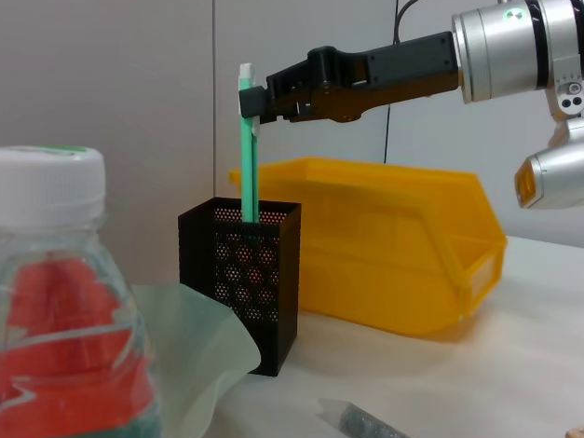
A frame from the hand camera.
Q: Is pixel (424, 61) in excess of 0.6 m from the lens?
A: no
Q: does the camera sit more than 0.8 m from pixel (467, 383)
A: no
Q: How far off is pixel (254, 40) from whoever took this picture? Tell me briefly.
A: In camera coordinates, pixel (254, 40) has a depth of 0.589 m.
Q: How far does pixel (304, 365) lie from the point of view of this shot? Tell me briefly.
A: Pixel (304, 365) is at a depth of 0.412 m.
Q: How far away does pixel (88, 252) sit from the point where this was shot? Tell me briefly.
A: The estimated depth of pixel (88, 252) from the camera is 0.152 m.
